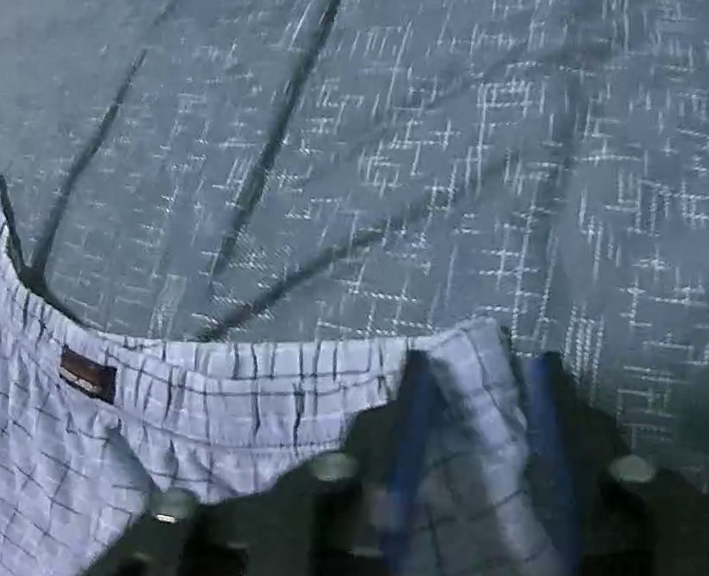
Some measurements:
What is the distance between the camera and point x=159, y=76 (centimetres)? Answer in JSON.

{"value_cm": 22.7}

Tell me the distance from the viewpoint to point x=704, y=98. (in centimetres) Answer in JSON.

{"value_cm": 13.8}

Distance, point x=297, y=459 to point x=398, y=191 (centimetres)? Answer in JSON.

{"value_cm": 8.5}

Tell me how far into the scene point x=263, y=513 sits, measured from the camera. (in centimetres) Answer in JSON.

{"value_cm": 8.0}

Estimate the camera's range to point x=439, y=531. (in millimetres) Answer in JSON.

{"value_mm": 122}

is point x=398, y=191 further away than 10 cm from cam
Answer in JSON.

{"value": true}

